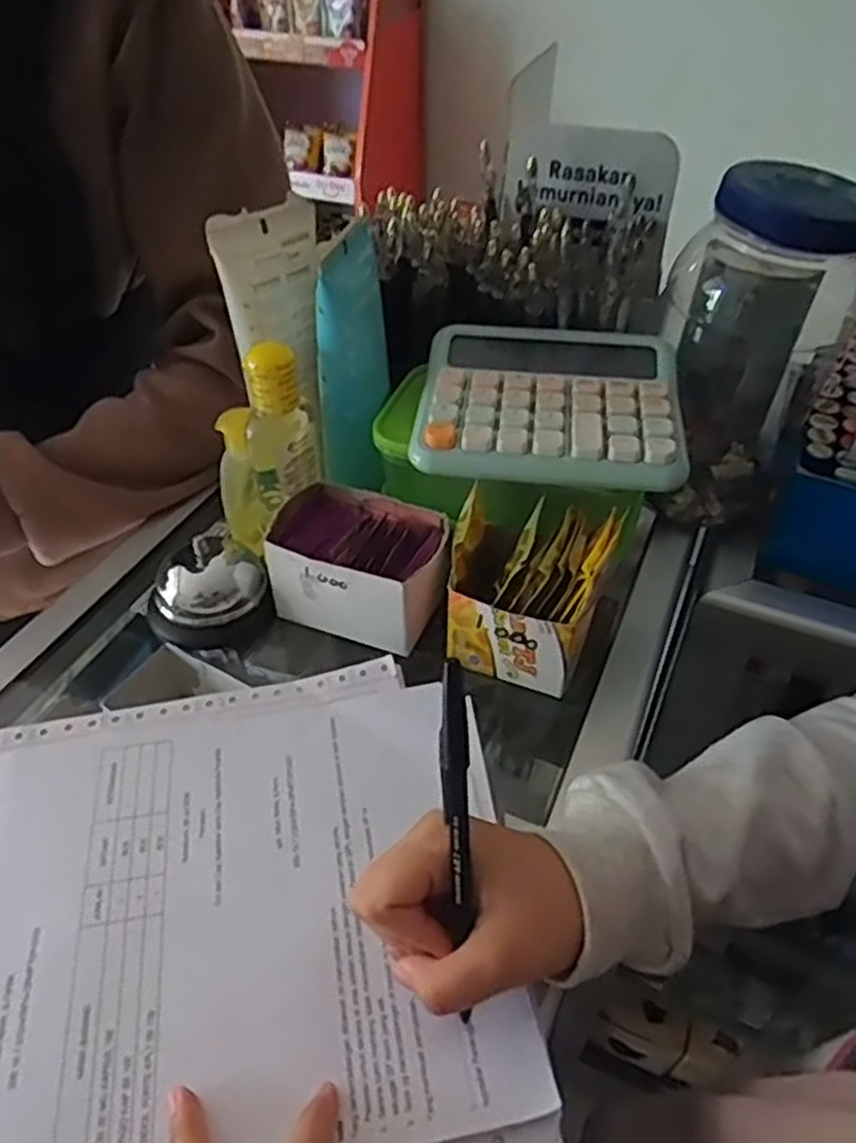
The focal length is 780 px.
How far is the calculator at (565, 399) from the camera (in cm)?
45.2
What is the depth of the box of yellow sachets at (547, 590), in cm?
44.2
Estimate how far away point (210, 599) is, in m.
0.450
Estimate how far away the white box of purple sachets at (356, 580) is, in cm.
47.6
